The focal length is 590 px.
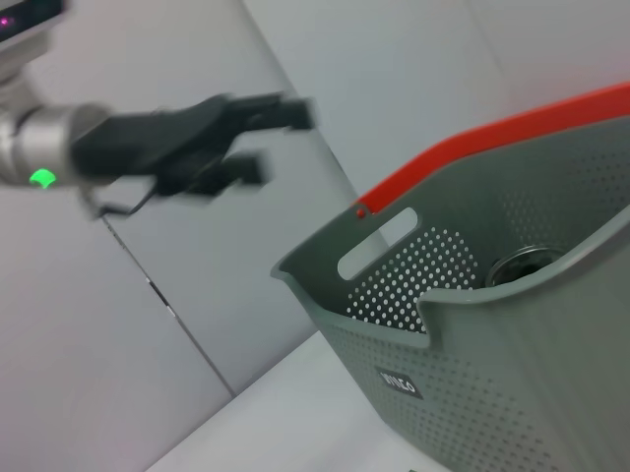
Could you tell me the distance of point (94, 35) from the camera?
2.611ft

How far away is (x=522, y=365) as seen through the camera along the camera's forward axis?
0.301m

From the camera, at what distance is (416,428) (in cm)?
47.4

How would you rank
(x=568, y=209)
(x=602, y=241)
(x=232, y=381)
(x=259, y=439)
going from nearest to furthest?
1. (x=602, y=241)
2. (x=568, y=209)
3. (x=259, y=439)
4. (x=232, y=381)

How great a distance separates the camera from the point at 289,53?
2.893 ft

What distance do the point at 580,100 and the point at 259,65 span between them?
52.1 cm

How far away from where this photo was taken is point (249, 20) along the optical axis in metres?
0.881

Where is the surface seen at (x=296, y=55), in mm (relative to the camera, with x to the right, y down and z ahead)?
(-35, -269, 871)

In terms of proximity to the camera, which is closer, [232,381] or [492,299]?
[492,299]

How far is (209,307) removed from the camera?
0.851m

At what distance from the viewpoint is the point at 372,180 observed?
0.891 meters

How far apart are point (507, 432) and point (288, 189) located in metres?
0.601

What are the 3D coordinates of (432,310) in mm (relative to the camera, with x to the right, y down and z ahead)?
(59, 38, 317)

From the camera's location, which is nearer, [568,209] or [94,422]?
[568,209]

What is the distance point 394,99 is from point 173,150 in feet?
1.326

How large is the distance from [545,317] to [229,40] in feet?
2.341

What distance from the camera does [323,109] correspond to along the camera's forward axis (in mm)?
891

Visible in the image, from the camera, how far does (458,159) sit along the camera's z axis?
2.032 feet

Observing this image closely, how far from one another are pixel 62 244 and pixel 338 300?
15.37 inches

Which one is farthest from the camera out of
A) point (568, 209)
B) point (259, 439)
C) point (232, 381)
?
point (232, 381)

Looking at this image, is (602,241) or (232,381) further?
(232,381)

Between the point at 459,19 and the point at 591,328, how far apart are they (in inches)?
16.36

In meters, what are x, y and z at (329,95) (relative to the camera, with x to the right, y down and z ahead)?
(0.012, -0.208, 0.860)
